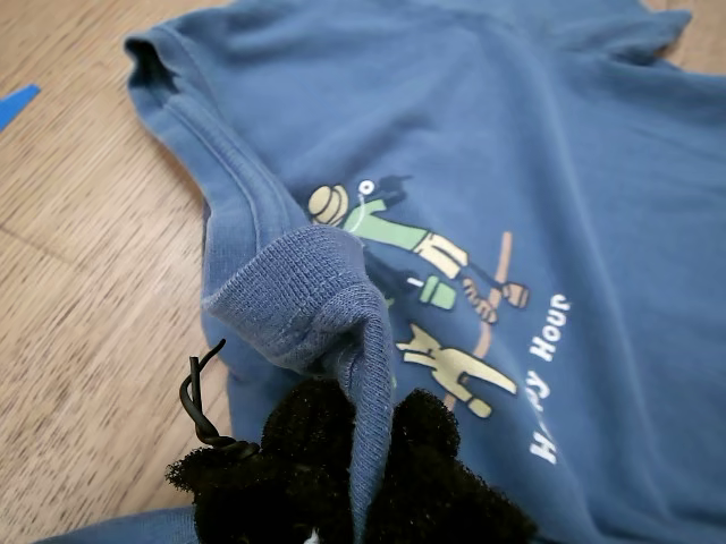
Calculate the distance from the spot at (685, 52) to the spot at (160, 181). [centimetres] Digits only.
31
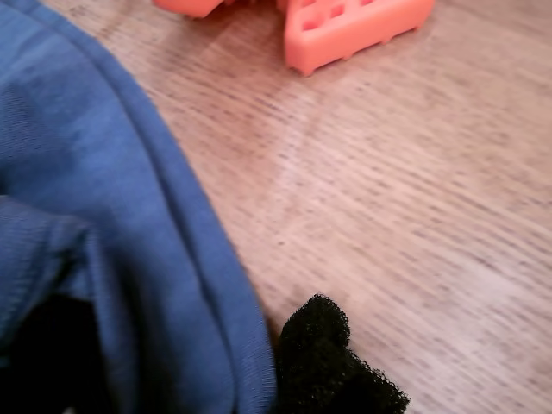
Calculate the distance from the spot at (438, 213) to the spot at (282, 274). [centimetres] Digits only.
4
